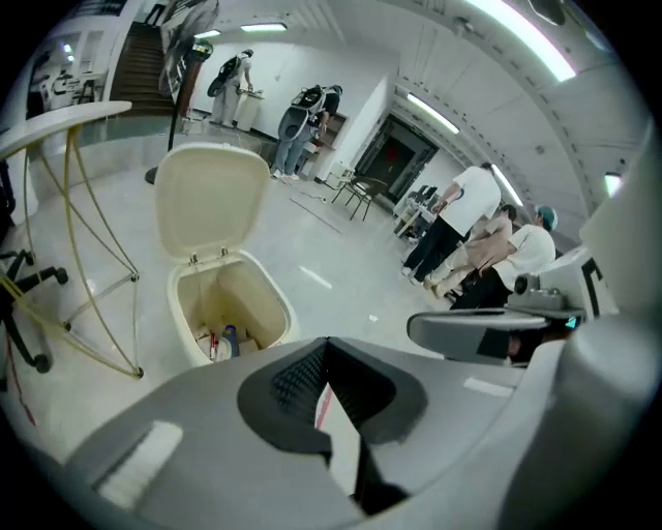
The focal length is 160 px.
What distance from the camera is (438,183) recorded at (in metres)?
3.791

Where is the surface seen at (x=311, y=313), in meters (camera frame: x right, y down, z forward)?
(-0.088, 0.272, 0.817)

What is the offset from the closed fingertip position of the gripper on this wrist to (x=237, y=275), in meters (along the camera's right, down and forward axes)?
(-0.258, -0.018, 0.284)

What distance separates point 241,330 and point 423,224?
372.0 cm

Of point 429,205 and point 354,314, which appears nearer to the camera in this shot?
point 354,314

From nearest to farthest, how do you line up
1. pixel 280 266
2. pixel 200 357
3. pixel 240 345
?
pixel 200 357 → pixel 240 345 → pixel 280 266

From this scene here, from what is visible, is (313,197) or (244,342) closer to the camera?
(244,342)

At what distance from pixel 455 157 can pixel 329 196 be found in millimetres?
4146

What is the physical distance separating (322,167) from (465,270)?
294.0 cm

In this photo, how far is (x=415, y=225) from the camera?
3239 mm

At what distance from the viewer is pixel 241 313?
0.490m

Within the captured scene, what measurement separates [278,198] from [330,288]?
1.166 metres

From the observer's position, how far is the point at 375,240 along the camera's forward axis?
2159 millimetres

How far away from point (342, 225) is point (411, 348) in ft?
4.963

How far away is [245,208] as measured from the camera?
0.964 feet

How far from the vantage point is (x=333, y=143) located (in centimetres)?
237.6

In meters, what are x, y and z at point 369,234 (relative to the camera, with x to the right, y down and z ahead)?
(0.609, -0.417, 2.210)

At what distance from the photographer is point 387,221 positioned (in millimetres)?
3687

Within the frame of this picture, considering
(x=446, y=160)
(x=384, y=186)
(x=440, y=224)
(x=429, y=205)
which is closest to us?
(x=440, y=224)

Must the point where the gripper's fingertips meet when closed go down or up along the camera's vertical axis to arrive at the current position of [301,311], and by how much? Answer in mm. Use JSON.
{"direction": "down", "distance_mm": 200}

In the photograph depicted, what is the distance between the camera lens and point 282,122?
1.577m

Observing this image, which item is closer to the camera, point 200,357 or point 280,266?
point 200,357

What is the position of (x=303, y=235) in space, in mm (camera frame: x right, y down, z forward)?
(-209, -235, 1311)

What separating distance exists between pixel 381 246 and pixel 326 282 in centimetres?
134.2

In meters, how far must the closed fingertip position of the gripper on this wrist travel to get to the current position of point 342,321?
0.834

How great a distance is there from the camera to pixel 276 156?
1.852 metres

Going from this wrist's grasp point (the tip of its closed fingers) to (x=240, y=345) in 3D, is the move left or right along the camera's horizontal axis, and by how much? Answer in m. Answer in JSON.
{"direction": "left", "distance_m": 0.325}
